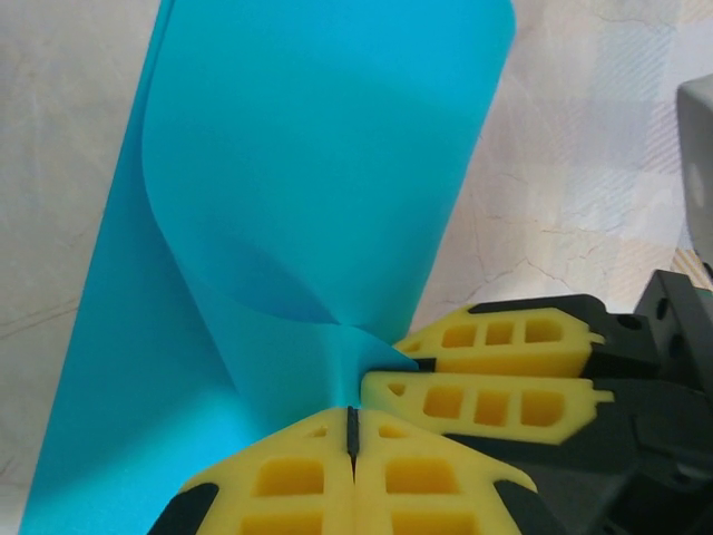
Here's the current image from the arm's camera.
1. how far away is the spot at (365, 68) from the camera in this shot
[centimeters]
The spot at (365, 68) appears at a camera distance of 10.7cm.
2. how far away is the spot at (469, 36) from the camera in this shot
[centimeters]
The spot at (469, 36) appears at a camera distance of 13.2cm.
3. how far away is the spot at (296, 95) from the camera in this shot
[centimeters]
The spot at (296, 95) appears at a camera distance of 9.5cm.
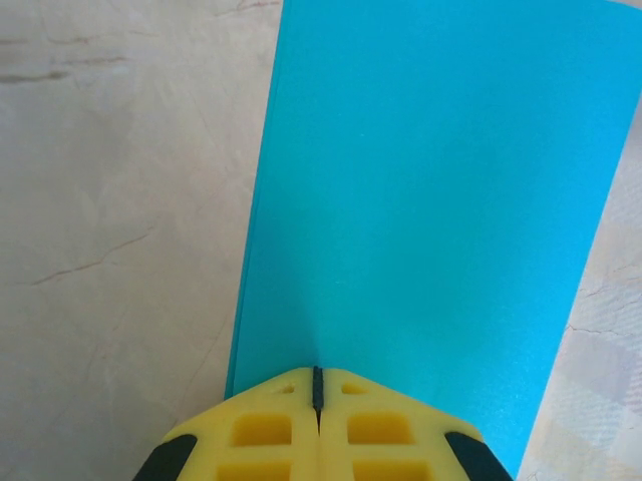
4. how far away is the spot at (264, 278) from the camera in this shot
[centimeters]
The spot at (264, 278) appears at a camera distance of 7.9cm.
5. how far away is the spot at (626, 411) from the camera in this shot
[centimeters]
The spot at (626, 411) appears at a camera distance of 28.3cm.
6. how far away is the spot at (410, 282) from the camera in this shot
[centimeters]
The spot at (410, 282) appears at a camera distance of 10.3cm.
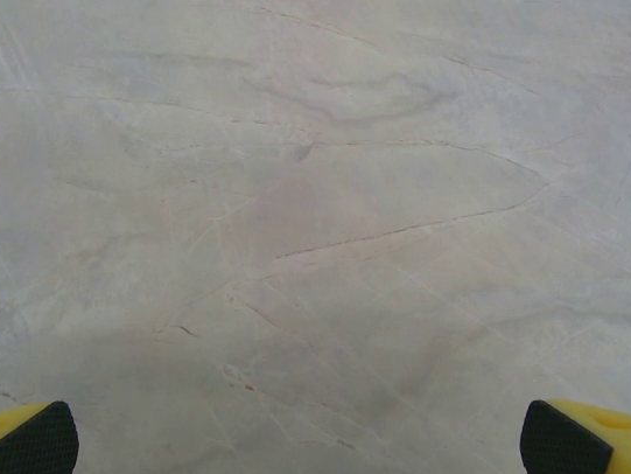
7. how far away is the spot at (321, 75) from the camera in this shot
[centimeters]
The spot at (321, 75) appears at a camera distance of 22.2cm.
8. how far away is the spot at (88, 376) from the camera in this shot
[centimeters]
The spot at (88, 376) appears at a camera distance of 13.2cm.
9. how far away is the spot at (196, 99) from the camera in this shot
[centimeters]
The spot at (196, 99) appears at a camera distance of 20.5cm.
